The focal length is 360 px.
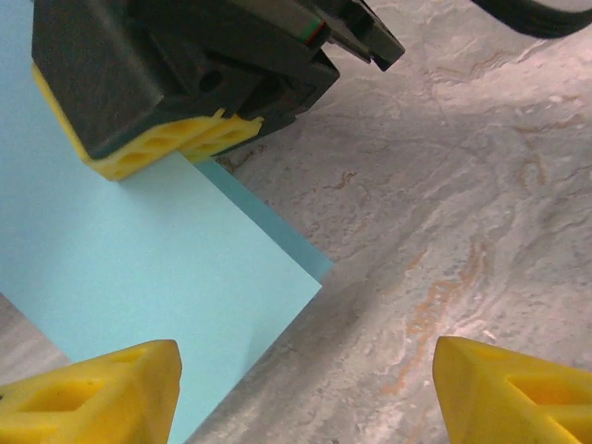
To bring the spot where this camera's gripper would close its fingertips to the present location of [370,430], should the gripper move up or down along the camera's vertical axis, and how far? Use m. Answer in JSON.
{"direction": "down", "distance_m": 0.048}

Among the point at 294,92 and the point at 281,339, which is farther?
the point at 281,339

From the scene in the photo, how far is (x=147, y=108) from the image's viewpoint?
81mm

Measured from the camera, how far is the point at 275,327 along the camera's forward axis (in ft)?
0.373

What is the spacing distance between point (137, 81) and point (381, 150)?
0.113 metres

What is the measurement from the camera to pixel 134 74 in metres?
0.082

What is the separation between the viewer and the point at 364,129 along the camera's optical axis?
0.169 metres

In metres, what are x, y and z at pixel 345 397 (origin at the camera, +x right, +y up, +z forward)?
(0.018, -0.071, 0.146)

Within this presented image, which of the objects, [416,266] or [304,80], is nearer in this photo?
[304,80]

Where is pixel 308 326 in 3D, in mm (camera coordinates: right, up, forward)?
(3, -43, 151)

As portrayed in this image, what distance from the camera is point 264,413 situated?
144 mm

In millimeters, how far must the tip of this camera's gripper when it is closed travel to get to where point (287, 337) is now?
59

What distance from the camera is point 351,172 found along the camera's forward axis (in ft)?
0.540

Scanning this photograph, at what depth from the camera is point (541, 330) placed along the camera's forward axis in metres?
0.155

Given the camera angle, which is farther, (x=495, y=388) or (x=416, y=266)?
(x=416, y=266)

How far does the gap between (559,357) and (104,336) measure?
18.5 cm

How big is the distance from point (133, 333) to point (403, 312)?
107mm

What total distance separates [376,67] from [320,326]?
0.124 metres

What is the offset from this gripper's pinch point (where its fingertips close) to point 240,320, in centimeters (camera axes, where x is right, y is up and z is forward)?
(-2.1, 0.3, 2.4)

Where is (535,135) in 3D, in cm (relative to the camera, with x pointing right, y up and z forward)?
(11.2, 4.2, 17.2)

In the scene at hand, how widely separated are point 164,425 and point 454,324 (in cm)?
12.0

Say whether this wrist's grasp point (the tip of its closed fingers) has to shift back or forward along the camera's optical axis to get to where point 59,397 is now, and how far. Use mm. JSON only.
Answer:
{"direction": "back", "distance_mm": 22}

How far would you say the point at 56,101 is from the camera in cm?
10.1

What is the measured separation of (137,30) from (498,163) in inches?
6.16

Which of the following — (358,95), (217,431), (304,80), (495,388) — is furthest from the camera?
(358,95)

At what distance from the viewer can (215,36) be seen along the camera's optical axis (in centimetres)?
6.5

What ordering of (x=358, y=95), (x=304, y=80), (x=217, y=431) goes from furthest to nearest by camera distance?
1. (x=358, y=95)
2. (x=217, y=431)
3. (x=304, y=80)
